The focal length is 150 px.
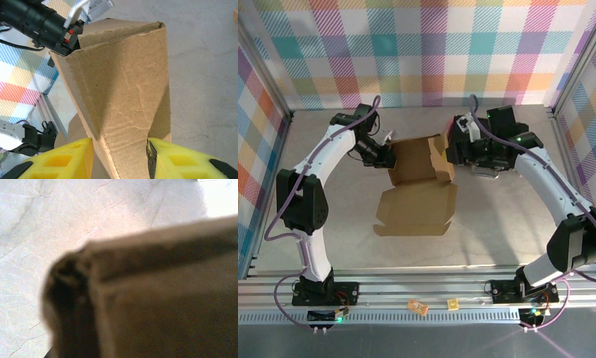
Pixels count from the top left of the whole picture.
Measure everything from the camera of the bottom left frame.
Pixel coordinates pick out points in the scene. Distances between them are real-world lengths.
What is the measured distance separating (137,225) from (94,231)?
77 millimetres

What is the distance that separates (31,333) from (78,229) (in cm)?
15.7

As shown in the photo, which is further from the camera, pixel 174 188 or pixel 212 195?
pixel 212 195

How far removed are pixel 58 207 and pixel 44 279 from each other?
0.096 m

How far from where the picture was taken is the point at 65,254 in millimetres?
203

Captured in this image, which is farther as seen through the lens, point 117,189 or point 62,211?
point 117,189

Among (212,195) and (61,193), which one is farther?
(212,195)

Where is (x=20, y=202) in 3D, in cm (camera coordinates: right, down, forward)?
(-10.9, -7.6, 16.4)

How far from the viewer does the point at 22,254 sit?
0.175 m

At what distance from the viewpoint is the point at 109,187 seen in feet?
0.686

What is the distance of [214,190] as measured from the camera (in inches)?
12.72

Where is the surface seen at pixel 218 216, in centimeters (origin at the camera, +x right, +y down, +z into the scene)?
(24.8, -12.8, 35.2)

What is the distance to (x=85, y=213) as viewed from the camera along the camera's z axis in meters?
0.201

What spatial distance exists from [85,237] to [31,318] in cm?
13.3

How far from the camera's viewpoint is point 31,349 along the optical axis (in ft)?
0.673

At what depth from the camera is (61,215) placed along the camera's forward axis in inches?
7.37

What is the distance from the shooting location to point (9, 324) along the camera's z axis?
0.606 feet
